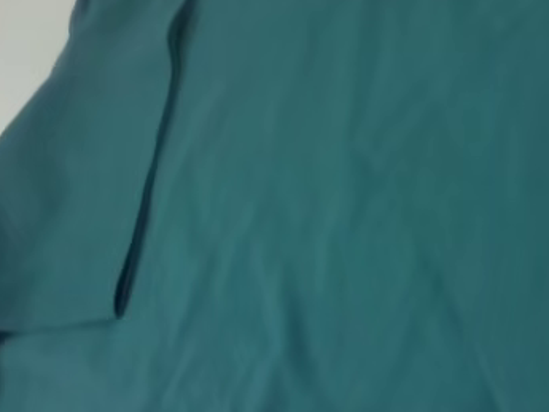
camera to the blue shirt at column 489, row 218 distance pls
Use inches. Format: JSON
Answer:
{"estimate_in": 11.0}
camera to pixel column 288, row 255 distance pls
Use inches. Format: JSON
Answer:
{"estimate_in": 13.5}
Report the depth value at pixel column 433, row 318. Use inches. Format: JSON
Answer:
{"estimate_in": 11.0}
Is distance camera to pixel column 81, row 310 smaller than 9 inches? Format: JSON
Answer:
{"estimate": false}
